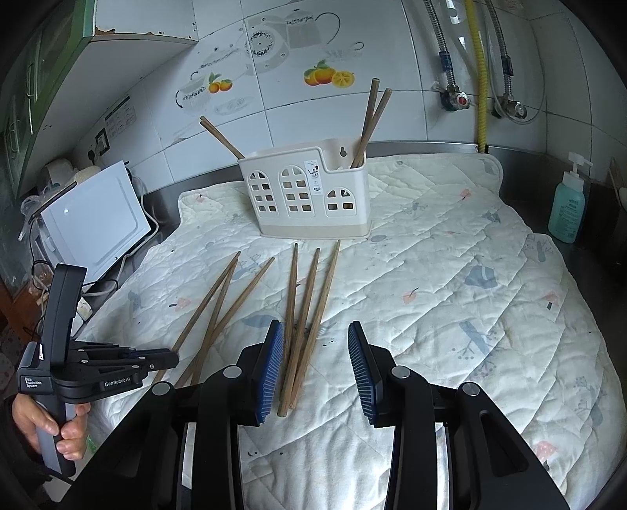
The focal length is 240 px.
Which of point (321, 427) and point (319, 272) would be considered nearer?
point (321, 427)

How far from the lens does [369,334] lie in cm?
21.3

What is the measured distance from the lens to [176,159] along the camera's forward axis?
54.1 centimetres

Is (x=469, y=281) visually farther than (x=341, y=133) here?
No

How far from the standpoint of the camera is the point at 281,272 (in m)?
0.32

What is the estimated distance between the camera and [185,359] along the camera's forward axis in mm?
225

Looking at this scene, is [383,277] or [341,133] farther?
[341,133]

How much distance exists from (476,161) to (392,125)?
0.611 ft

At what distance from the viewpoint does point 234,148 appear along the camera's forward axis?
0.33 meters

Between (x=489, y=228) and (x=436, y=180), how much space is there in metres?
0.16

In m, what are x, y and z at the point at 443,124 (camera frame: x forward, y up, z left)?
(0.373, 0.288, -0.266)

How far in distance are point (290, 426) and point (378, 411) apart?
0.12 m

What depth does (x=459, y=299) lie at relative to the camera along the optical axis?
0.22 m

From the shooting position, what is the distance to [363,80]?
35.9cm

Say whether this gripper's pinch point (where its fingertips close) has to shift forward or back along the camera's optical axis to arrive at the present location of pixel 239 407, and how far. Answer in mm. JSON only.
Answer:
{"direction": "back", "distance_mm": 64}

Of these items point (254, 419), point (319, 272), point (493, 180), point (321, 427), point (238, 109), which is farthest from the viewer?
point (238, 109)

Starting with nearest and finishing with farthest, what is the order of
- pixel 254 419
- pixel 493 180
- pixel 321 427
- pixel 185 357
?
pixel 254 419 → pixel 321 427 → pixel 185 357 → pixel 493 180

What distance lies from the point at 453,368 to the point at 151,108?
0.82 metres

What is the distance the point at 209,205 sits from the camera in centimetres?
56.0

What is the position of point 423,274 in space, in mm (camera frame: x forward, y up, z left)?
(260, -9, -128)

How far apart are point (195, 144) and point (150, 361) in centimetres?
53.7

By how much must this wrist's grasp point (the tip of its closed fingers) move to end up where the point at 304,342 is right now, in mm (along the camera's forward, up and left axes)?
(91, -34, 9)

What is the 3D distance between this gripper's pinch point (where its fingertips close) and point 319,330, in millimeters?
103

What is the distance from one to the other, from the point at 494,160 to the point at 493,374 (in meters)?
0.43

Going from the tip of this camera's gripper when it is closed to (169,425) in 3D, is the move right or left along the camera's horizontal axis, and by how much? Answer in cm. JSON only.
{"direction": "left", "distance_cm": 4.4}

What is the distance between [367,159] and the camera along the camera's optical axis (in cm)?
43.2

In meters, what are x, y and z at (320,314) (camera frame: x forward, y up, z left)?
(0.241, -0.047, -0.008)
